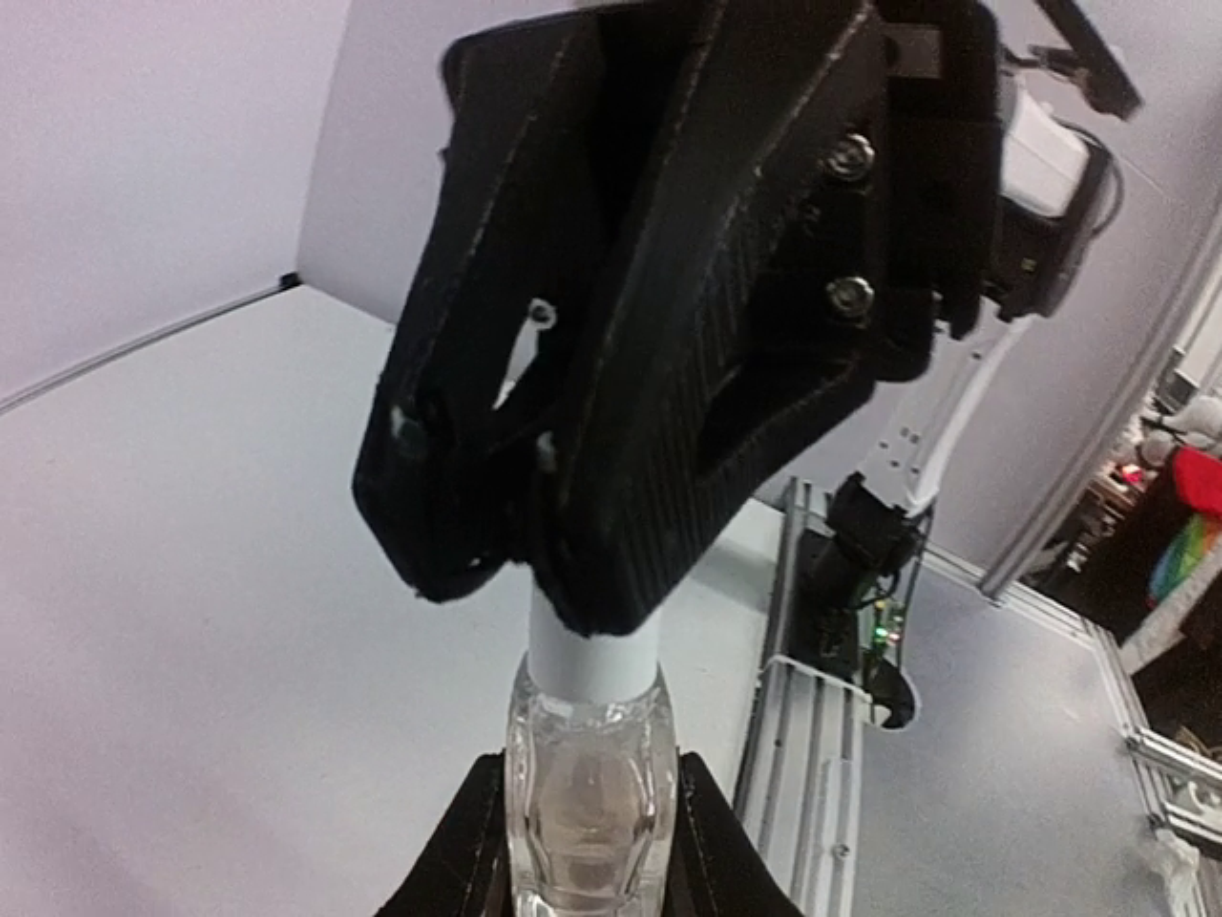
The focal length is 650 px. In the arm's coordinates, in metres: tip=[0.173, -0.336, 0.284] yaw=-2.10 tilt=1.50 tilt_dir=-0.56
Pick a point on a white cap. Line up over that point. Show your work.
White cap: at (579, 669)
Where the gripper would land: (597, 775)
Error right in the picture ~ -0.013 m
Error up in the picture ~ -0.005 m (measured parallel to the ground, though from here the point appears above the landing spot)
Picture right, in the arm's axes = (cos(yaw), sin(yaw)) = (cos(-2.10), sin(-2.10)) = (-0.505, -0.863)
Picture up, in the arm's axes = (-sin(yaw), cos(yaw)) = (0.863, -0.505)
Move = error right * picture right + error up * picture up = -0.013 * (-0.505, -0.863) + (-0.005) * (0.863, -0.505) = (0.002, 0.014) m
Goal = tip + move = (0.173, -0.336) + (0.002, 0.014) = (0.175, -0.322) m
Length of the move = sqrt(0.002**2 + 0.014**2) = 0.014 m
Lined up already (within 0.02 m)? 0.014 < 0.02, so yes
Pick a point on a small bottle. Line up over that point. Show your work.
Small bottle: at (592, 759)
Where the gripper would land: (597, 775)
Error right in the picture ~ -0.008 m
Error up in the picture ~ -0.012 m (measured parallel to the ground, though from here the point appears above the landing spot)
Picture right, in the arm's axes = (cos(yaw), sin(yaw)) = (cos(-2.10), sin(-2.10)) = (-0.505, -0.863)
Picture up, in the arm's axes = (-sin(yaw), cos(yaw)) = (0.863, -0.505)
Move = error right * picture right + error up * picture up = -0.008 * (-0.505, -0.863) + (-0.012) * (0.863, -0.505) = (-0.006, 0.013) m
Goal = tip + move = (0.173, -0.336) + (-0.006, 0.013) = (0.167, -0.323) m
Length of the move = sqrt((-0.006)**2 + 0.013**2) = 0.014 m
Lined up already (within 0.02 m)? 0.014 < 0.02, so yes
